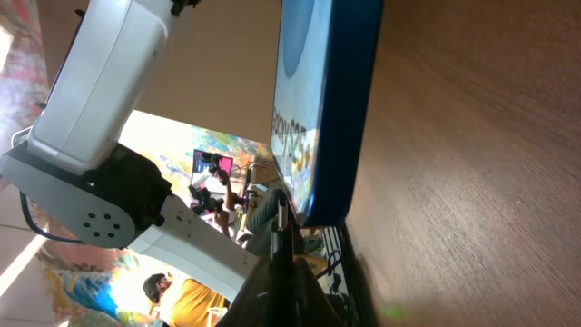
[request] Is it the point at (27, 241) or the point at (518, 57) that's closer to the camera?
[reply] The point at (518, 57).
[request] Pick the nearer of the point at (132, 143) and the point at (405, 167).
[reply] The point at (405, 167).
[request] Camera distance of the point at (265, 128), in cm?
[reply] 86.6 centimeters.
[request] Compared with the point at (191, 249), is the point at (228, 77) farther from the camera? (yes/no)
[reply] Yes.
